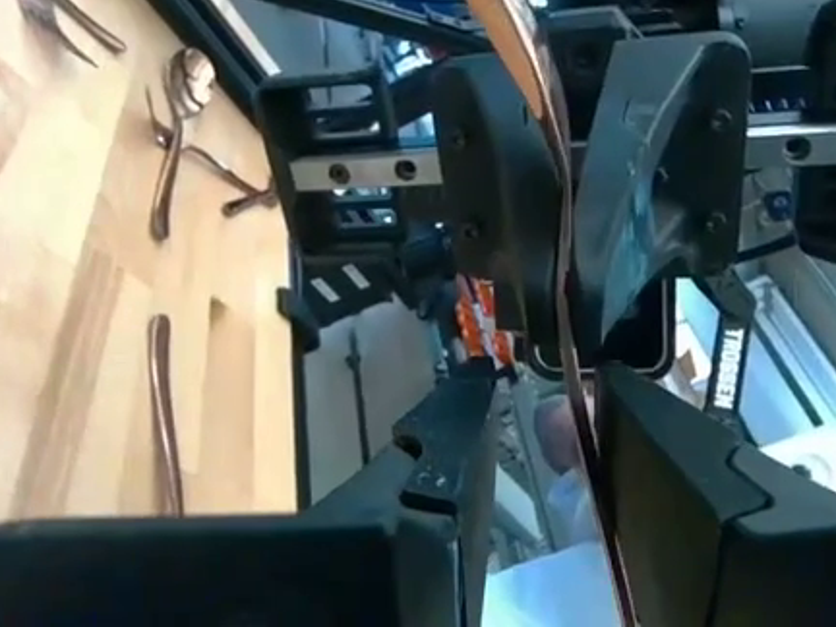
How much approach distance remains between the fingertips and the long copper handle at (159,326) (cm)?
Looks like 22.4 cm.

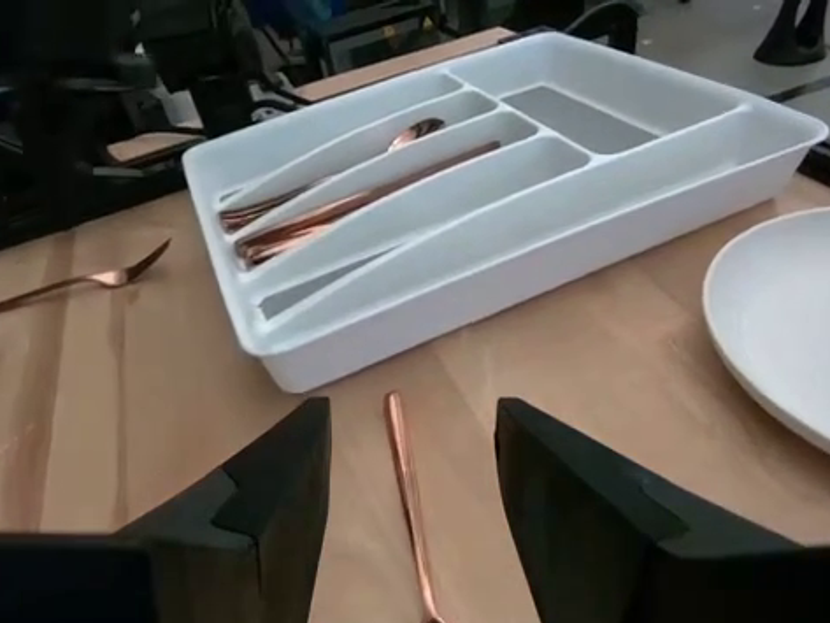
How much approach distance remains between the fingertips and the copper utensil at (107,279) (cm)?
Looks like 34.6 cm.

